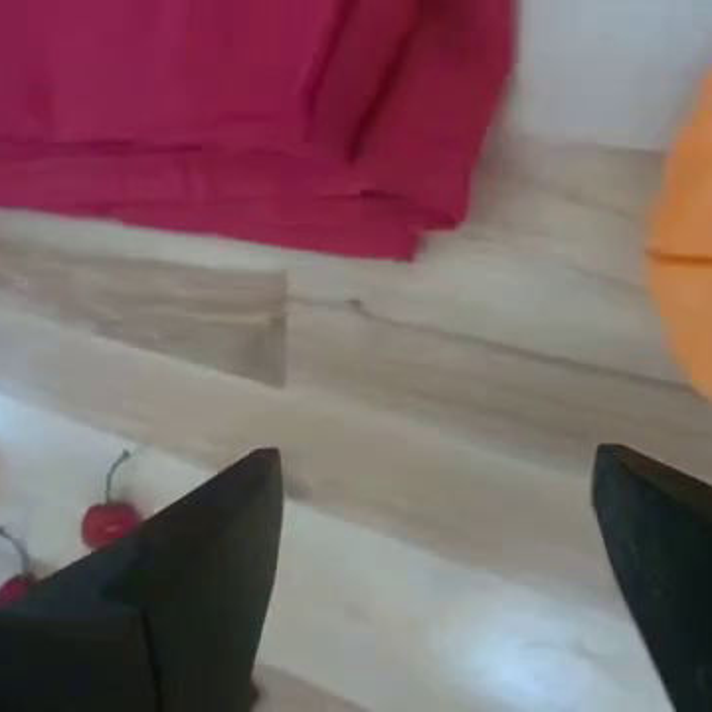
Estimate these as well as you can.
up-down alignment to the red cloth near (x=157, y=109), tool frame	2.3 in up
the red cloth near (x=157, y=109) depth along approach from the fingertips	4.1 in
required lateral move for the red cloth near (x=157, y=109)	Left
